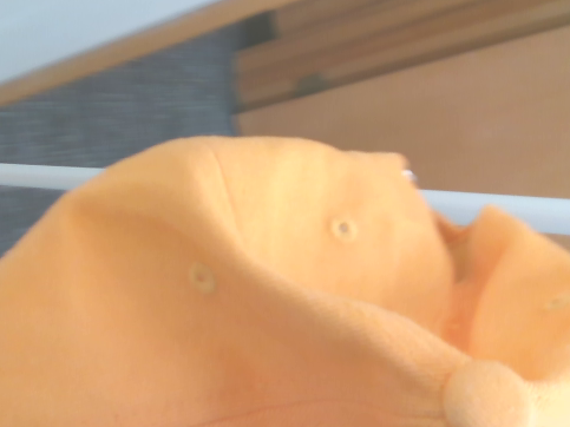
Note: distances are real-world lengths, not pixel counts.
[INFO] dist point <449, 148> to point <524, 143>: 17 cm.
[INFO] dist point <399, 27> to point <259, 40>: 42 cm.
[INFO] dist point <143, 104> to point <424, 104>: 66 cm.
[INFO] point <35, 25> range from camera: 77 cm.
